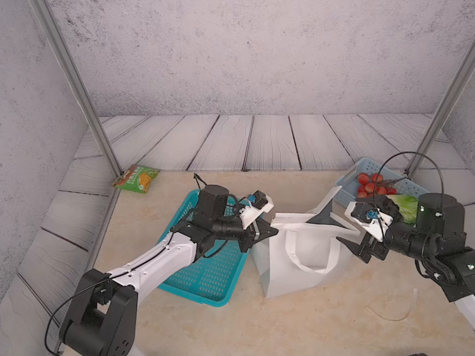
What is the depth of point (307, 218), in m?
0.763
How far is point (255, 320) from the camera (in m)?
0.865
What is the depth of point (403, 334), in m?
0.840
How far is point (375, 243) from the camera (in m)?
0.599
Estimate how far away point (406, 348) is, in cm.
81.6
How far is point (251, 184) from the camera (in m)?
1.211
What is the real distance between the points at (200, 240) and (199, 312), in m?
0.352
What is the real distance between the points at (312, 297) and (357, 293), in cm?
13.4
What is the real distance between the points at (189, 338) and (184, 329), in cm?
2.8
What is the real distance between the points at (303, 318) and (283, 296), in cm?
8.2
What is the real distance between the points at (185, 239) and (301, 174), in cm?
72.5
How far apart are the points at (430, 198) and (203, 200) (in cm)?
43.1
